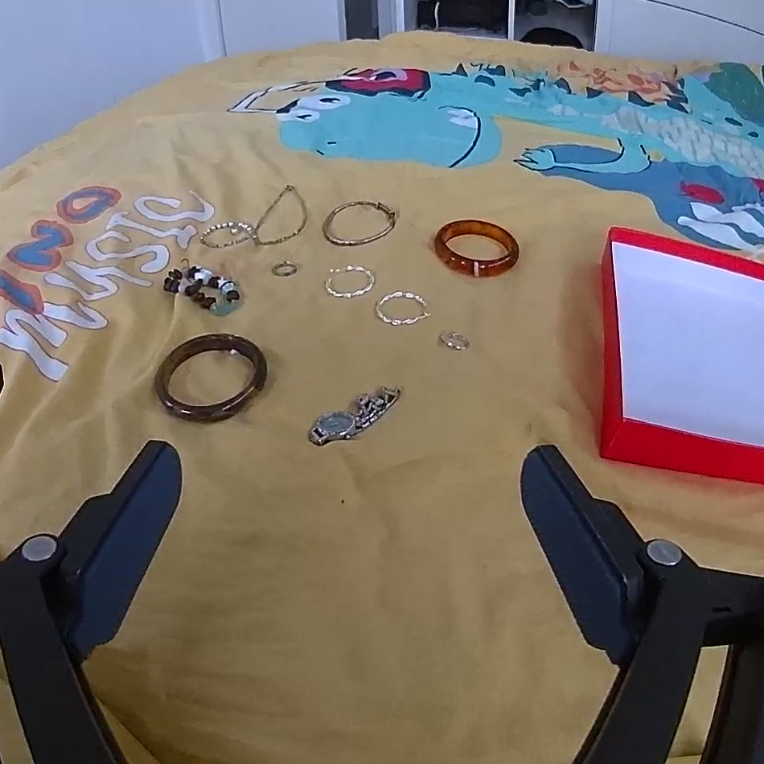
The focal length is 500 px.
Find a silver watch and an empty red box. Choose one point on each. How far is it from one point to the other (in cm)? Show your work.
Silver watch: at (353, 414), depth ≈ 29.7 cm
Empty red box: at (719, 358), depth ≈ 30.3 cm
Gap across the image ≈ 28.1 cm
Depth gap = 30.3 − 29.7 = 0.6 cm
Distance = √(gap across the image² + depth gap²) = √(28.1² + 0.6²) = 28.1 cm
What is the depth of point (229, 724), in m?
0.159
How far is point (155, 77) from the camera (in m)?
1.993
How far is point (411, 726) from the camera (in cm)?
15.8
